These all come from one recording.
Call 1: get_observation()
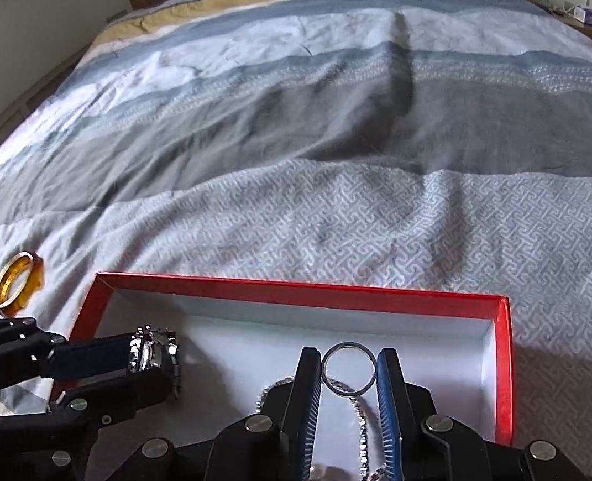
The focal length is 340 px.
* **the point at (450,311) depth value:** 11.2 cm.
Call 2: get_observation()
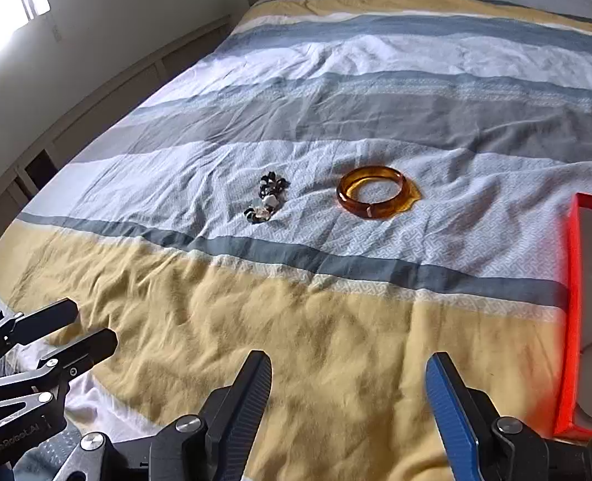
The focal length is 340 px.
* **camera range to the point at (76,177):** 68.9 cm.
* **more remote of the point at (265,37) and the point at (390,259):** The point at (265,37).
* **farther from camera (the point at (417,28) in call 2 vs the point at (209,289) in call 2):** The point at (417,28) in call 2.
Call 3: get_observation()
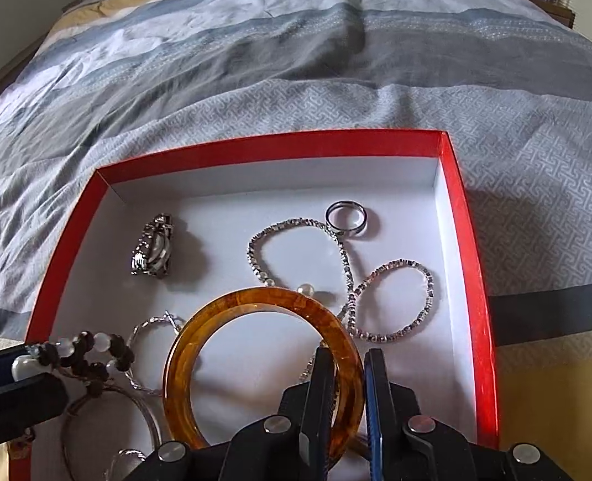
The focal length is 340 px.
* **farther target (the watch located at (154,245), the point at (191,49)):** The point at (191,49).
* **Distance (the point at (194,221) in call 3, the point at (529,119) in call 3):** 23.6 cm.
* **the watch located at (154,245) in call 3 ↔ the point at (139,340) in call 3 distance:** 5.2 cm.
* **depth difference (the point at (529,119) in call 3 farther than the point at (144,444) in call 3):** 6.7 cm.
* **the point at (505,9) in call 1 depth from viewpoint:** 50.8 cm.
